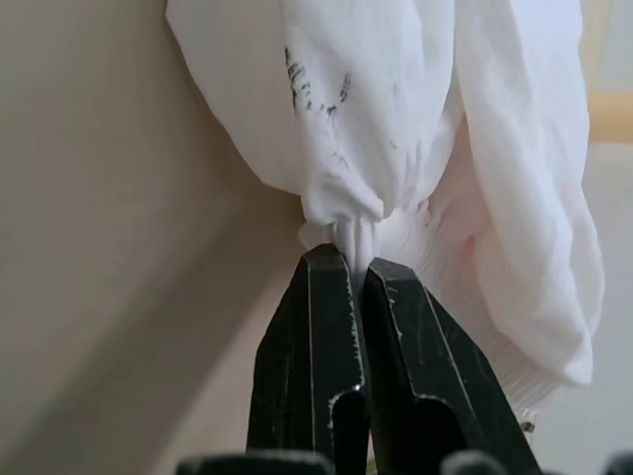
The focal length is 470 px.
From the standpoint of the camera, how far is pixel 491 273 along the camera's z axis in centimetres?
11.7

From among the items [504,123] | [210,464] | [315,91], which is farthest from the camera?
[504,123]

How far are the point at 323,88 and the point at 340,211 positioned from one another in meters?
0.02

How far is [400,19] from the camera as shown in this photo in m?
0.08

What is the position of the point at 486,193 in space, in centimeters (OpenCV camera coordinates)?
(4.0, -1.0, 11.0)

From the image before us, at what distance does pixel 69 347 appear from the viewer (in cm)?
8.8

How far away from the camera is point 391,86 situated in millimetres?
78

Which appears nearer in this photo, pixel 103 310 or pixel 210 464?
pixel 210 464

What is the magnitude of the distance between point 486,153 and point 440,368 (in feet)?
0.20

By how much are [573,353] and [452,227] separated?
0.05 metres

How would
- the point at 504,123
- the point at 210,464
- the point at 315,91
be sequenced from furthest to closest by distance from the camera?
the point at 504,123
the point at 315,91
the point at 210,464

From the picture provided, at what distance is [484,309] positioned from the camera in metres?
0.12

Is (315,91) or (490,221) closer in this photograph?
(315,91)

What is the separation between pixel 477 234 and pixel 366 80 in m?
0.06

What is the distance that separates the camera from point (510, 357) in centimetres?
12.2

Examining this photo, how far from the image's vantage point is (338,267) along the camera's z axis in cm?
7.8

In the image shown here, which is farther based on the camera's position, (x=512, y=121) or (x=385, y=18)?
(x=512, y=121)

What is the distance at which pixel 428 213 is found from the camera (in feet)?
0.40

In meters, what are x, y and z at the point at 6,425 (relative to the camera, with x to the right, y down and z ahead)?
(-0.054, 0.033, 0.082)

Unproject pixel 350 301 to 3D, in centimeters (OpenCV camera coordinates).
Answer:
(0.5, 1.0, 7.2)

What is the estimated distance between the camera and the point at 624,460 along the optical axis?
0.162 feet

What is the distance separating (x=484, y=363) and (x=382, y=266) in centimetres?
2.5

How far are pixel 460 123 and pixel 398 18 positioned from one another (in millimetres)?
41
